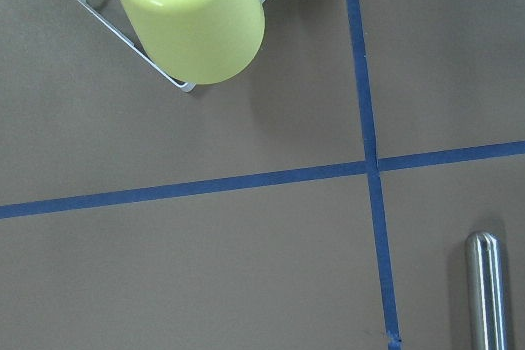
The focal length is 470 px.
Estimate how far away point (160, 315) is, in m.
0.364
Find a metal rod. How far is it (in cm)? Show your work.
Pixel: (488, 330)
Opposite edges: (473, 346), (506, 344)
Size in the image = √((506 − 473)² + (346 − 344)²) = 33 px
Physical size ≈ 2.4 cm
Depth = focal length × physical size ÷ size in the image = 470 × 2.4 ÷ 33 = 34.2 cm
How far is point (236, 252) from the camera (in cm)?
36.1
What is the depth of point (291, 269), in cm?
36.0
